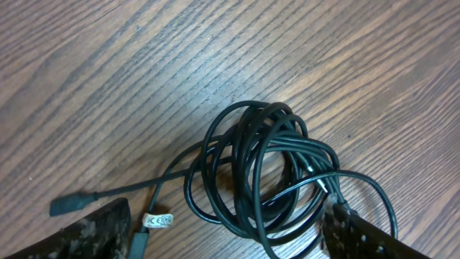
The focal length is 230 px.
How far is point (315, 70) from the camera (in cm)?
19.2
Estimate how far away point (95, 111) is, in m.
0.172
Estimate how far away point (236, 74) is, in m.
0.184
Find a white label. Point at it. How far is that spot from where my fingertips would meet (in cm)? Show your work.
Where the fingertips would meet: at (228, 212), depth ≈ 9.5 cm
White label: at (159, 220), depth ≈ 17.3 cm
Ahead = object depth - fingertip depth = 17.3 - 9.5 = 7.8 cm
Right of the fingertips ≈ -5.2 cm
Down from the fingertips ≈ 3.4 cm
Straight-line distance = sqrt(ahead^2 + right^2 + down^2) = sqrt(7.8^2 + (-5.2)^2 + 3.4^2) = 10.0 cm
